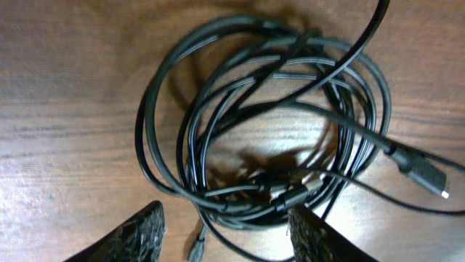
- lateral/vertical alignment correction for the black USB plug seen at [422, 172]
- Right 9 centimeters and up 1 centimeter.
- What is the depth value of the black USB plug seen at [422, 172]?
- 11 centimeters.
